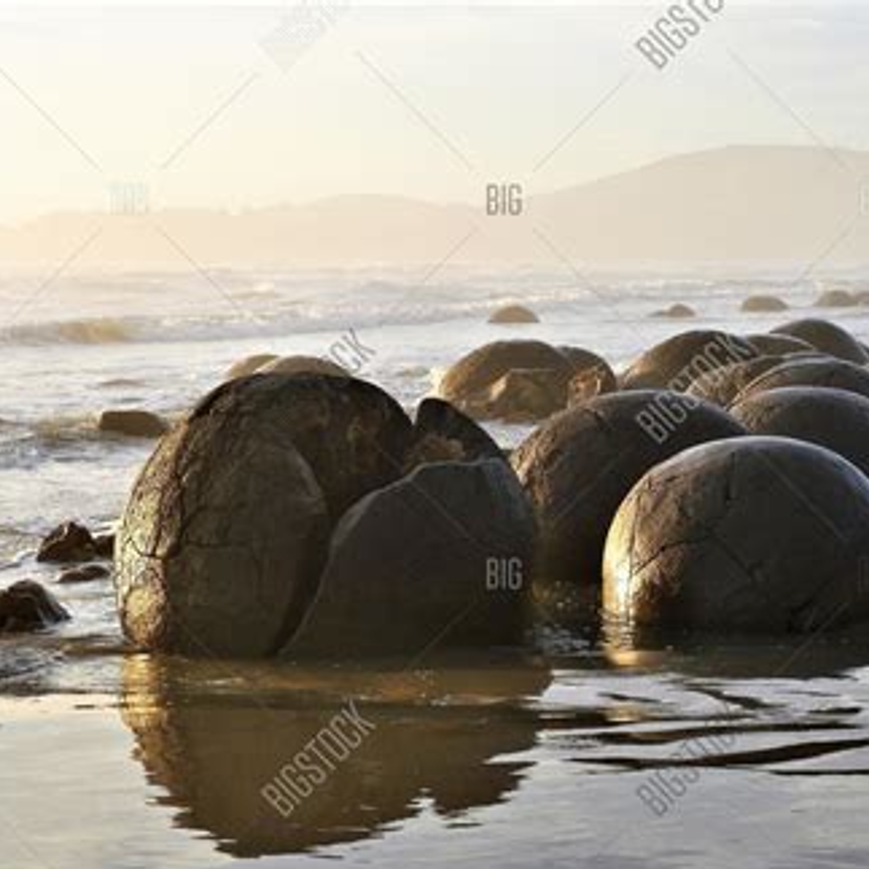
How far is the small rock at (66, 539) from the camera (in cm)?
1468.8
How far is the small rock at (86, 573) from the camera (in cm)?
1378.1
